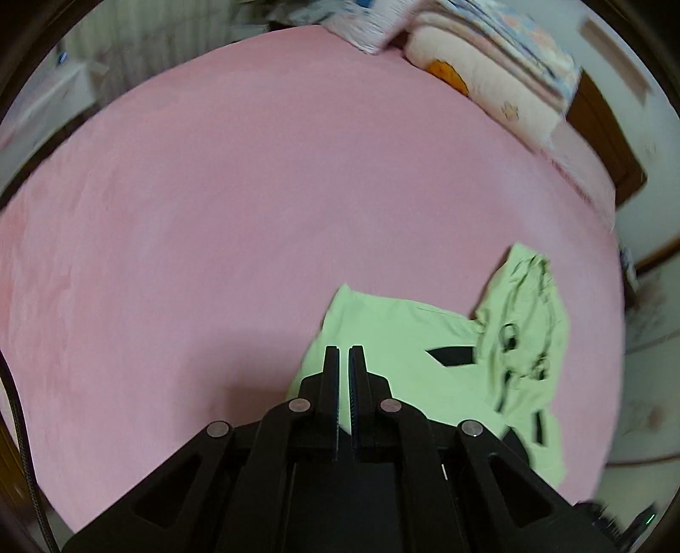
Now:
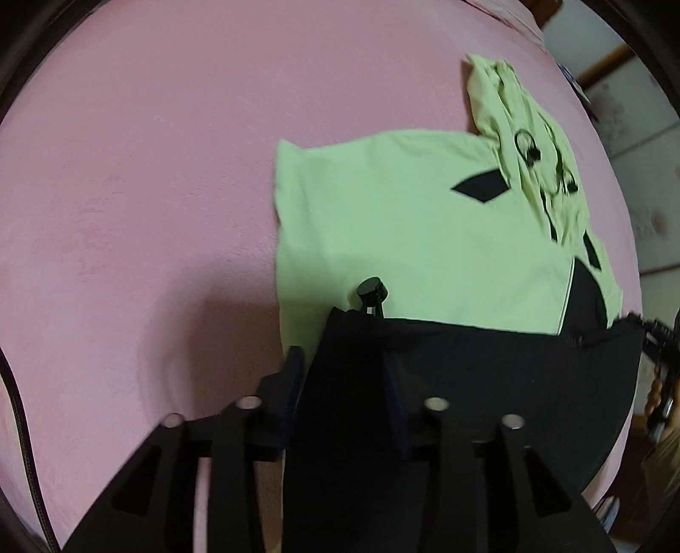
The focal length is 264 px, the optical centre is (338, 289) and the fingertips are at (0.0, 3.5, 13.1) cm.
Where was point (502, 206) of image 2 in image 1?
[460, 373]
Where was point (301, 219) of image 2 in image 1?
[333, 332]
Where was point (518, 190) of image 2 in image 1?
[483, 366]
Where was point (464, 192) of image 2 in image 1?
[433, 355]
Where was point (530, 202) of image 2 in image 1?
[491, 376]
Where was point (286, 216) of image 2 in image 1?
[326, 328]
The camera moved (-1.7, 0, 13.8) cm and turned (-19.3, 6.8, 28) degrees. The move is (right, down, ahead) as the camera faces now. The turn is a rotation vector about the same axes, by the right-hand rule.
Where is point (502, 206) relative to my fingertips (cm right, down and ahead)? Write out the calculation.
In image 1: (460, 373)
Lens distortion: too large to triangulate
Depth: about 19.9 cm
Right of the camera: about 15.2 cm
Down from the camera: about -7.6 cm
From the fingertips = (right, down, depth) - fingertips = (15.2, -7.6, 19.9) - (0.0, 3.5, 13.1) = (15.2, -11.1, 6.8) cm
Between the fingers? no
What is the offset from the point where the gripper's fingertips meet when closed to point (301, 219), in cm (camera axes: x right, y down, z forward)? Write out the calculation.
In image 1: (333, 332)
Lens distortion: small
Corrected for the turn = (333, 332) rotated by (19.3, -6.8, -28) degrees = (302, 251)
Disparity in y = 251 - 219 = 32 px
Pixels from centre = 251 - 289 = -38 px
Depth = (focal length * move down - pixels from centre * move ahead) / disparity = (264 * 0 - (-38) * 13.8) / 32 = (0 - (-524.4)) / 32 = 524.4 / 32 = 16.4 cm
Right of the camera = (x - centre x) * depth / focal length = (301 - 338) * 16.4 / 264 = -2.3 cm
Down from the camera = (y - centre y) * depth / focal length = (219 - 289) * 16.4 / 264 = -4.3 cm
From the fingertips = (right, down, depth) - fingertips = (-2.3, -4.3, 16.4) - (0.0, 3.5, 13.1) = (-2.3, -7.8, 3.3) cm
Between the fingers? no
